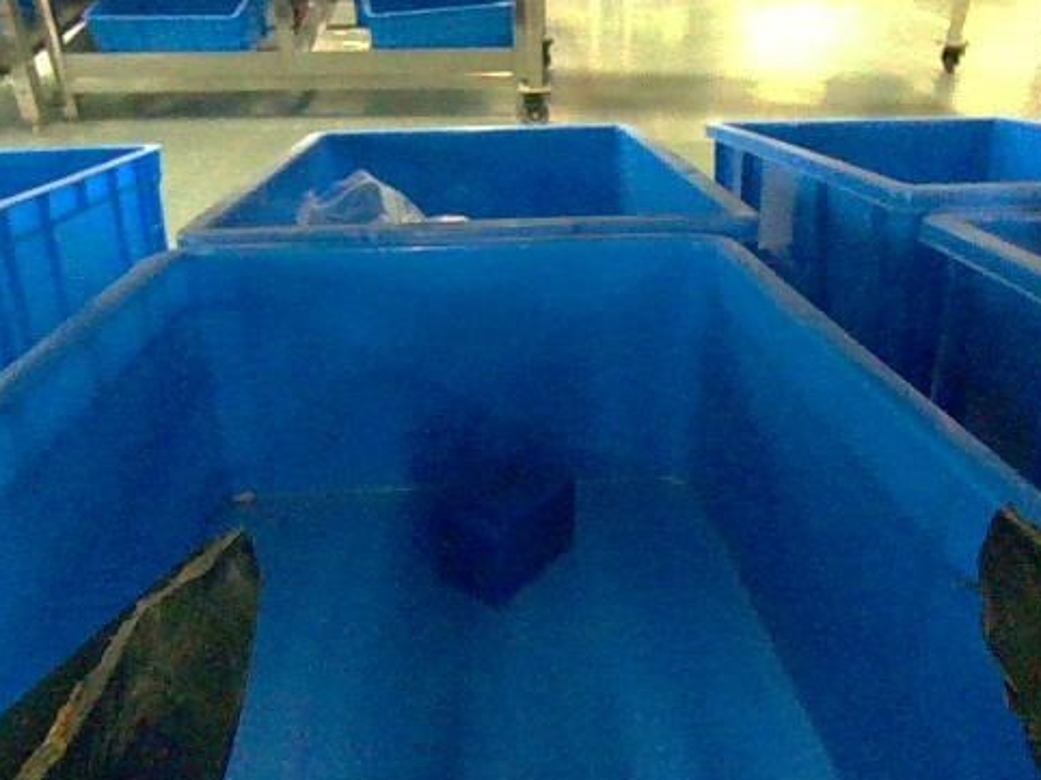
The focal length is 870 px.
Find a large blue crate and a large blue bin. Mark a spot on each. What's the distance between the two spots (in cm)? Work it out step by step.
Large blue crate: pixel (469, 178), depth: about 94.0 cm
Large blue bin: pixel (748, 670), depth: about 39.1 cm
Gap across the image: about 38.0 cm
Depth gap = 94.0 - 39.1 = 54.9 cm
Total distance = sqrt(gap across the image^2 + depth gap^2) = sqrt(38.0^2 + 54.9^2) = 66.8 cm
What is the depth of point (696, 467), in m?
0.51
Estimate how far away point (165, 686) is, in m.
0.08
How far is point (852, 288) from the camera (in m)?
0.62
